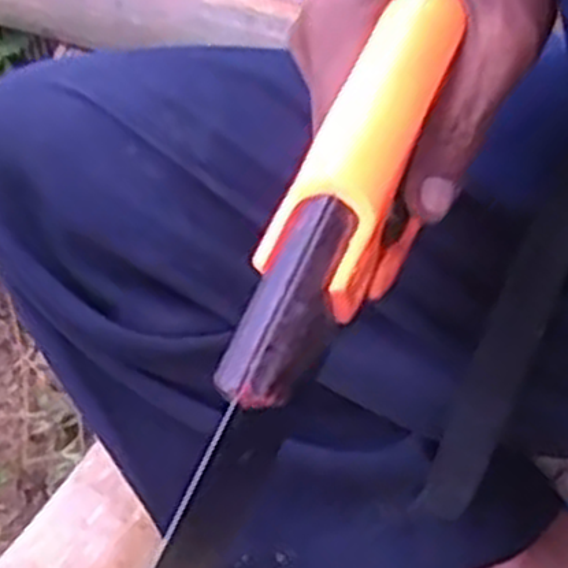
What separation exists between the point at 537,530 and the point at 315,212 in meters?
0.29

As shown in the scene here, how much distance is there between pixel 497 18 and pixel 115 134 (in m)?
0.23

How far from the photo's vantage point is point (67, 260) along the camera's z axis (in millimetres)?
532

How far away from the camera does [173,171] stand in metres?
0.51

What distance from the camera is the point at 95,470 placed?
572 millimetres

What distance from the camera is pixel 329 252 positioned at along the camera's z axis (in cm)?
31.9

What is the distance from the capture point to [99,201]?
52.0 cm

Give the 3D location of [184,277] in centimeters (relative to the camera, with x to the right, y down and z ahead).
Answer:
(-4.9, -0.3, 51.5)

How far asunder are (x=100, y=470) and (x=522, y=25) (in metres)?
0.34

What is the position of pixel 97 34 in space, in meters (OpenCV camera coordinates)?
(-0.139, -0.185, 0.781)

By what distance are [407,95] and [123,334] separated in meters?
0.25

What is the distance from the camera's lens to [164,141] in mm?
510

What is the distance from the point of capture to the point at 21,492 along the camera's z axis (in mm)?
672

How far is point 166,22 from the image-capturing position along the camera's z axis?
777 mm

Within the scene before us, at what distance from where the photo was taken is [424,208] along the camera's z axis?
355mm

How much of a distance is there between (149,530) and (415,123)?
0.29m

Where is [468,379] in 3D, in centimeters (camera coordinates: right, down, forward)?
(8.1, 4.2, 46.8)

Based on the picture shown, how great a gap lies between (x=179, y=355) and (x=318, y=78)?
0.22 m
